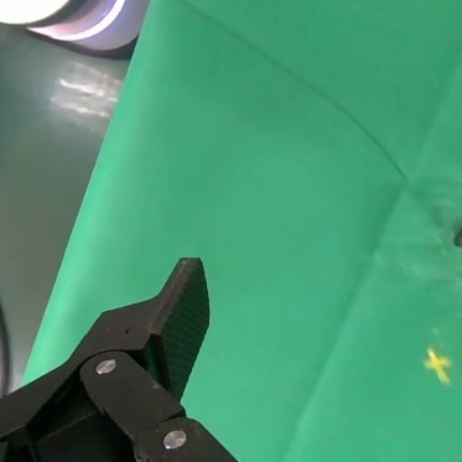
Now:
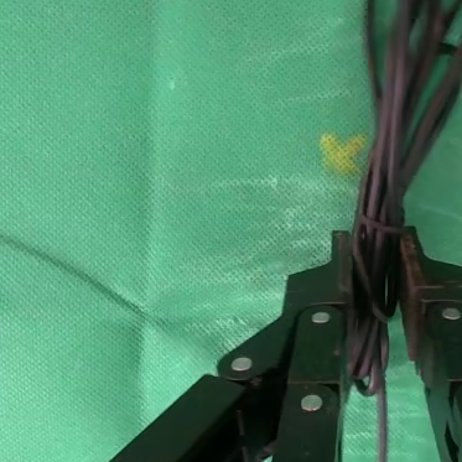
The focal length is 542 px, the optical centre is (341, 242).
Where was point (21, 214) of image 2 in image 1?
[367, 107]
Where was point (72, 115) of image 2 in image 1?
[414, 63]
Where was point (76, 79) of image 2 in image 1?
[424, 45]
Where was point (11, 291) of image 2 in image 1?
[343, 147]
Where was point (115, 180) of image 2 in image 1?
[422, 104]
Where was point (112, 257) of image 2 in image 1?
[403, 145]
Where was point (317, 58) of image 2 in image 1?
out of view
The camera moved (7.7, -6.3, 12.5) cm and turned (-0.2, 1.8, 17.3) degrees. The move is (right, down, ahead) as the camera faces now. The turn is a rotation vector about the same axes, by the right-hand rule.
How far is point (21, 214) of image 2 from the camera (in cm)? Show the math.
Match in image 1: (367, 107)
Lens distortion: small
With the camera's turn undone = (367, 107) rotated by (0.2, -1.8, -17.3) degrees = (309, 106)
Shift in x = 309 − 21 = 288 px
Pixels from centre = 309 − 341 = -32 px
Depth = (focal length × move right − pixels from centre × move ahead) / shift = (542 × 7.7 − (-32) × 12.5) / 288 = (4173.4 − (-400)) / 288 = 4573.4 / 288 = 15.9 cm
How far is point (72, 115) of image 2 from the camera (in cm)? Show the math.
Match in image 1: (414, 63)
Lens distortion: small
With the camera's turn undone = (414, 63) rotated by (0.2, -1.8, -17.3) degrees = (340, 50)
Shift in x = 340 − 72 = 268 px
Pixels from centre = 340 − 341 = -1 px
Depth = (focal length × move right − pixels from centre × move ahead) / shift = (542 × 7.7 − (-1) × 12.5) / 268 = (4173.4 − (-12.5)) / 268 = 4185.9 / 268 = 15.6 cm
